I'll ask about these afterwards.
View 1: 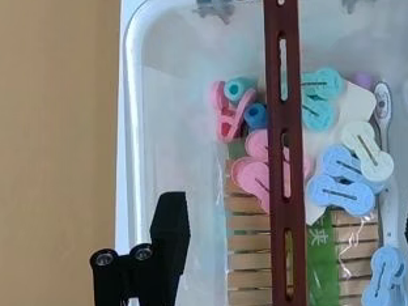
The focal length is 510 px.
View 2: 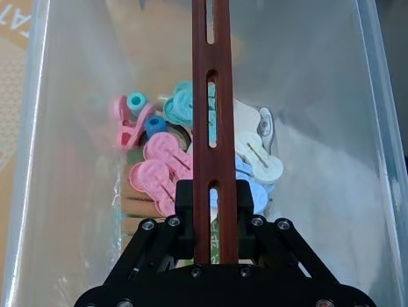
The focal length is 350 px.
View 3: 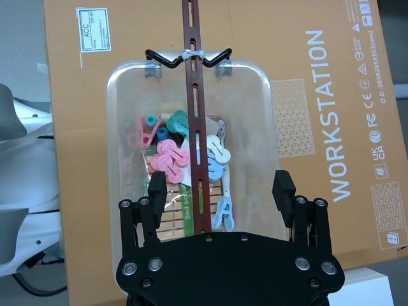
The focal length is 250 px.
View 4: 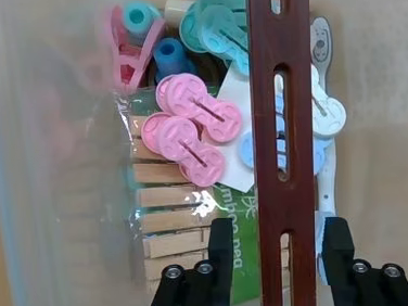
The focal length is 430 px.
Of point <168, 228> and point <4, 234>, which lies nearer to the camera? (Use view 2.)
Point <168, 228>, it seems.

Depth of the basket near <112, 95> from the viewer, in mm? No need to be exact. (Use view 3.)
268 mm.

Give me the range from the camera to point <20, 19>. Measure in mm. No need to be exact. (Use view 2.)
Close to 553 mm.

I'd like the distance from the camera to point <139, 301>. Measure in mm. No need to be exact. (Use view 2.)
Roughly 111 mm.

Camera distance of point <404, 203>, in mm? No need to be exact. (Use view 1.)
Approximately 395 mm.

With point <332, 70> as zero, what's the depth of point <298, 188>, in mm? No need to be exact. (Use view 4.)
Just about -159 mm.

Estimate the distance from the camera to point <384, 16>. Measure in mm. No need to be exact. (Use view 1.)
324 mm, roughly.

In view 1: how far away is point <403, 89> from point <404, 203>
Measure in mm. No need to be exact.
My estimate is 92 mm.

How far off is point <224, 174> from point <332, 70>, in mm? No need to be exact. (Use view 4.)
Roughly 117 mm.

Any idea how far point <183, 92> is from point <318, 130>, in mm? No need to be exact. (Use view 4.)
Around 84 mm.

